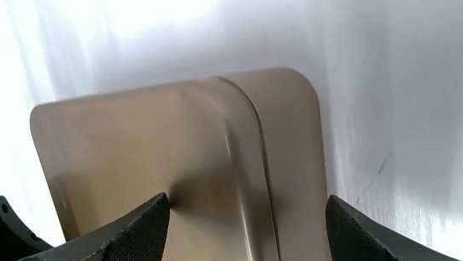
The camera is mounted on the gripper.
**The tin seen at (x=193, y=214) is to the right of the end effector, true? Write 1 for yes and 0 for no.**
0

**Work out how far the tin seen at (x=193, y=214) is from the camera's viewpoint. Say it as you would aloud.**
fourteen centimetres

